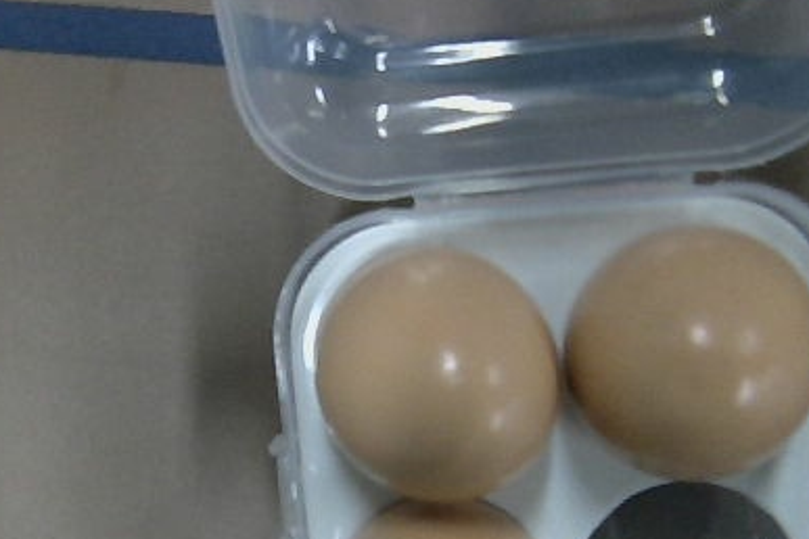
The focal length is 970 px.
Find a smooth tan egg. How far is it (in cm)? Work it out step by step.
Pixel: (437, 381)
Edges: (380, 260), (494, 488)
Span in the image = √((494 − 380)² + (488 − 260)²) = 255 px
True span ≈ 4.2 cm
Depth = focal length × true span / span in the image = 970 × 4.2 / 255 = 16.0 cm
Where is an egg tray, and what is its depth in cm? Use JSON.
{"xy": [550, 241], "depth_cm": 16.8}
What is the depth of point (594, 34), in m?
0.191
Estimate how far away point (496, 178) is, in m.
0.190
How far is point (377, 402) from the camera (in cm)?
15.6
